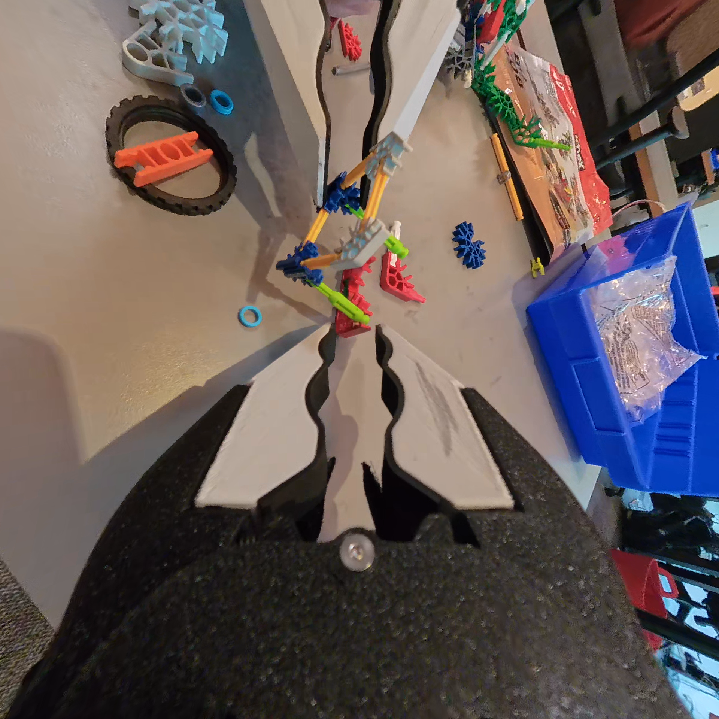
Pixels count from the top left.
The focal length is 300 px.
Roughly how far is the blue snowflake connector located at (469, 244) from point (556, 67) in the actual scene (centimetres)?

48 cm

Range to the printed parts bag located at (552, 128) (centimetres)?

39 cm

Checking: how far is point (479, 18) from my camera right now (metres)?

0.23 m

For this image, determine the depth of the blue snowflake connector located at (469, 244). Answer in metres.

0.24 m

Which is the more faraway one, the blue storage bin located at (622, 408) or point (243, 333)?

the blue storage bin located at (622, 408)

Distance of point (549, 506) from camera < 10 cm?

yes

